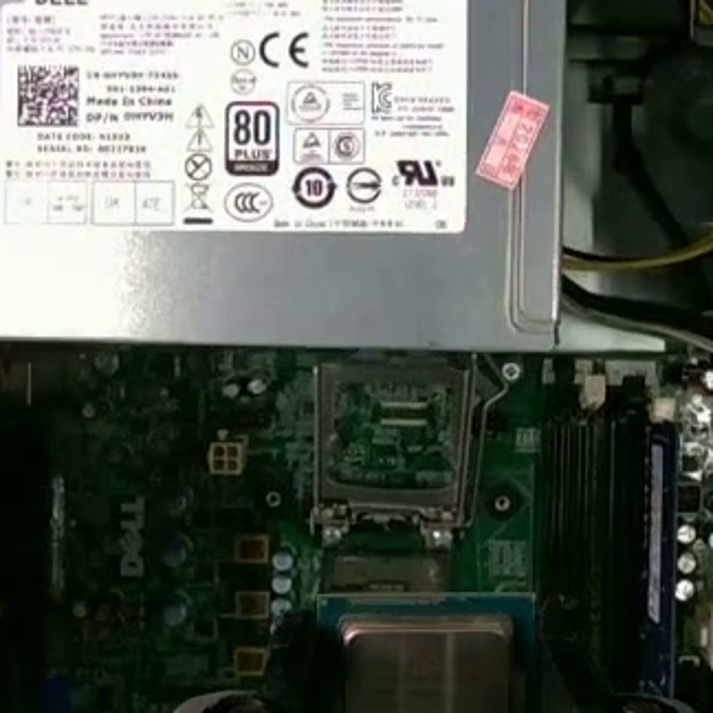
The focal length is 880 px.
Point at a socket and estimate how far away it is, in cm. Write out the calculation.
Pixel: (392, 436)
Edge pixels: (317, 441), (467, 441)
Span in pixels = 467 − 317 = 150 px
Actual span ≈ 4.9 cm
Distance = focal length × actual span / span in pixels = 880 × 4.9 / 150 = 28.7 cm
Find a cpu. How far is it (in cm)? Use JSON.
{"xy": [425, 709], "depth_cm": 14.7}
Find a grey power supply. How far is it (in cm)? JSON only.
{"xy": [181, 95], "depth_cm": 14.4}
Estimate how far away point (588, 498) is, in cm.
28.2
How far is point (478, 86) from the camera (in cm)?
14.4
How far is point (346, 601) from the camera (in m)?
0.15
